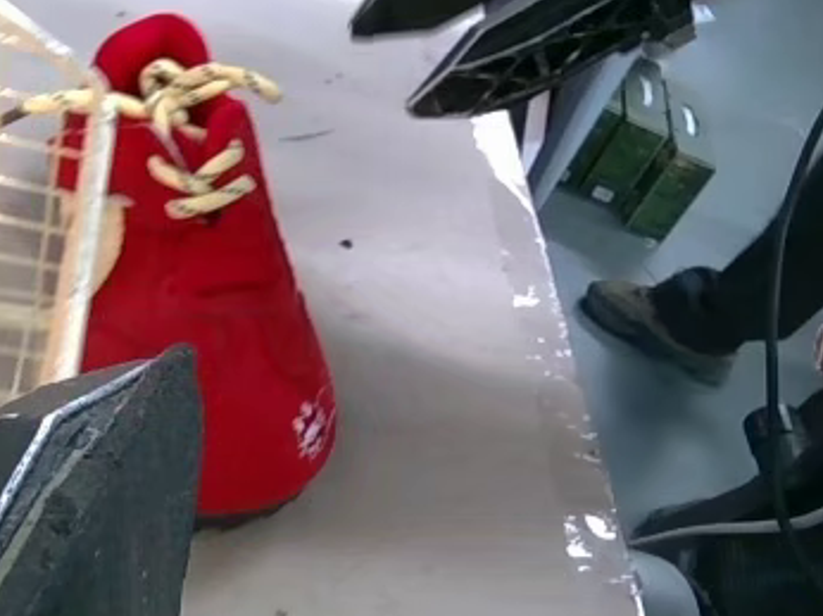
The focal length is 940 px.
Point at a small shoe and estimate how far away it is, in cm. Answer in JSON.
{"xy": [198, 272], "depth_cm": 25.5}
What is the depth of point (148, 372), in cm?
8.8
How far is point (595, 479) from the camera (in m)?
0.33
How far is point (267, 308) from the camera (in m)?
0.26
